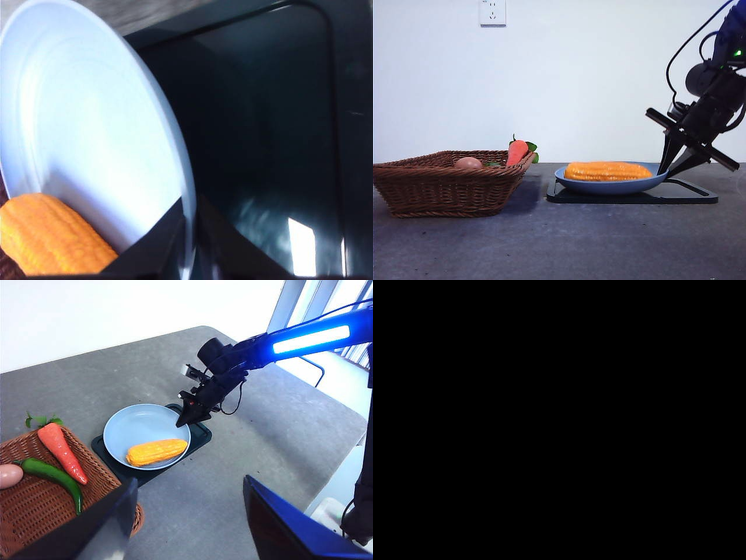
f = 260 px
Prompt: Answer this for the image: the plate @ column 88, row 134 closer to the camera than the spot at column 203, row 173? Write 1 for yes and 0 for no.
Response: 0

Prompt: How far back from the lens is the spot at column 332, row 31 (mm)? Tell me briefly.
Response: 101 mm, roughly.

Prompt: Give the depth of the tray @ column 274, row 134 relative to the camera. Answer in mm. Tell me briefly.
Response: The camera is 120 mm from the tray @ column 274, row 134.

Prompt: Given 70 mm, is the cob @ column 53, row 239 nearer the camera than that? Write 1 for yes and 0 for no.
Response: 0

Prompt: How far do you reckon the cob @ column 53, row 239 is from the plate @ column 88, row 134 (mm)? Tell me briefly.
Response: I get 70 mm.

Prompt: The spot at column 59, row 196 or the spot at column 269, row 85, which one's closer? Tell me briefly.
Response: It's the spot at column 269, row 85.

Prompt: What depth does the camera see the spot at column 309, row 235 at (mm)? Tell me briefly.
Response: The camera is 119 mm from the spot at column 309, row 235.

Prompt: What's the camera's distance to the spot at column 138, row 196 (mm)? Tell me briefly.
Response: Estimated at 153 mm.

